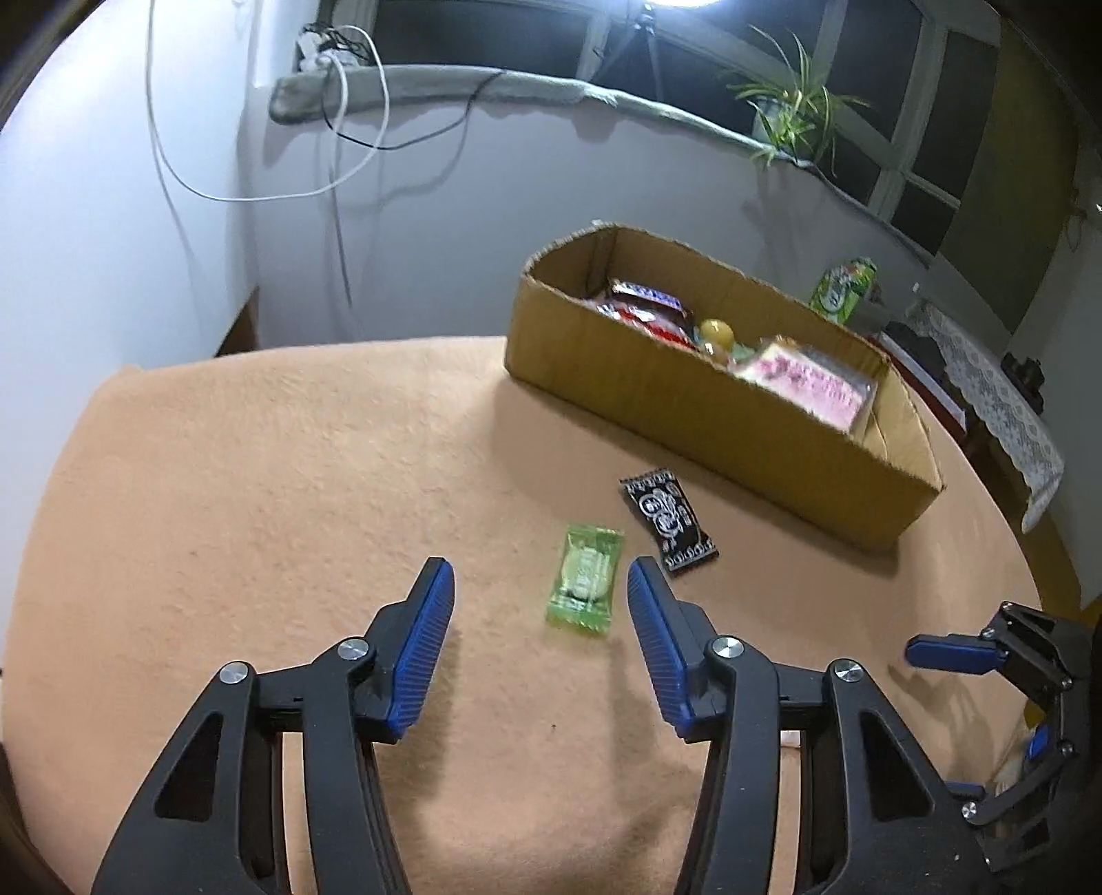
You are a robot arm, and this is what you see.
Could you estimate how far the black candy packet @ (656,495) is from the camera? around 7.3 inches
Looking at the picture, what's the actual width of the pale green plum candy packet @ (591,551)? around 0.9 inches
Range to the cardboard box @ (866,486)? around 6.5 inches
